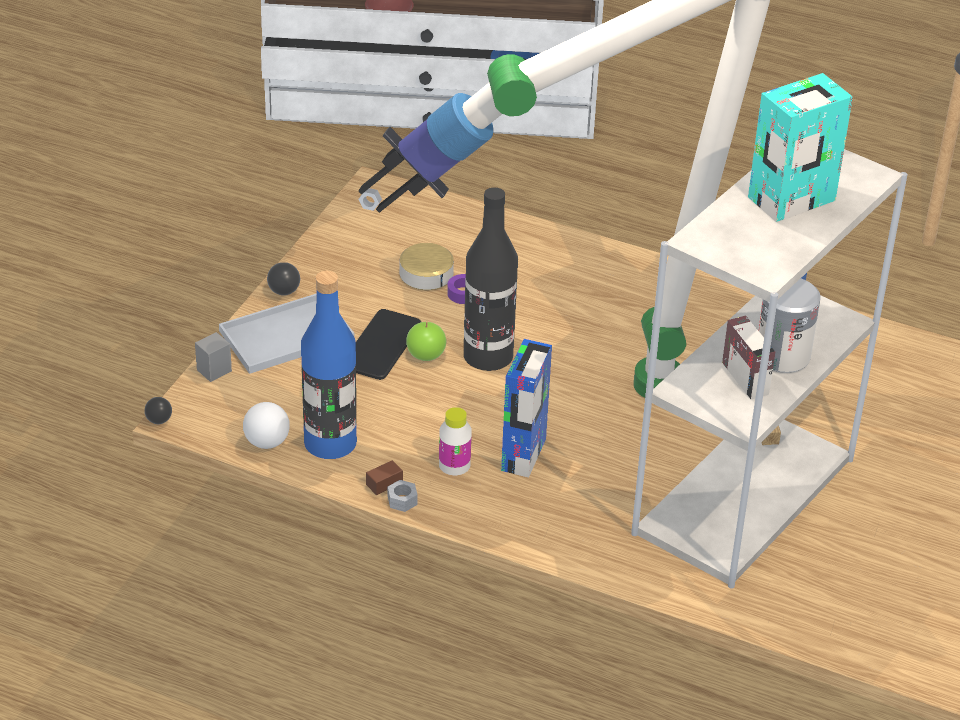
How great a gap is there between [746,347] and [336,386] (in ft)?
1.922

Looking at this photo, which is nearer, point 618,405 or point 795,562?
point 795,562

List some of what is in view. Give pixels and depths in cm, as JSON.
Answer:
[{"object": "can", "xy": [793, 326], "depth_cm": 283.3}, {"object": "box", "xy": [746, 355], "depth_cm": 282.5}]

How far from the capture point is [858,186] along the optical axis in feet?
9.169

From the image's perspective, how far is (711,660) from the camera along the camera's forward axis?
3747 mm

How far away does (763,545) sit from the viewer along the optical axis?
298.9cm

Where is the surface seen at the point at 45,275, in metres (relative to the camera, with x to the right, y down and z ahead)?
(-0.897, -0.174, 4.500)

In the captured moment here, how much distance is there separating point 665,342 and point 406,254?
489 millimetres

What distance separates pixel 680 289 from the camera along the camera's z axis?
10.207 feet

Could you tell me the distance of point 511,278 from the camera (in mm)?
3176

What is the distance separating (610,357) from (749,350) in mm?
515

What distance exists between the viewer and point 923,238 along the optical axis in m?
4.660

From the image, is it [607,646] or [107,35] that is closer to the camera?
[607,646]

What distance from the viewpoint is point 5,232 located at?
15.114 feet

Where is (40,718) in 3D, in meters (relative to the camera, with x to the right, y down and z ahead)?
(-0.727, 0.593, 3.608)

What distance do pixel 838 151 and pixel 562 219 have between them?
2002 millimetres

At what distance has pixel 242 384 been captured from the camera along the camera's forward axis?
10.614 ft

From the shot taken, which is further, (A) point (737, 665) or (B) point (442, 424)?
(A) point (737, 665)
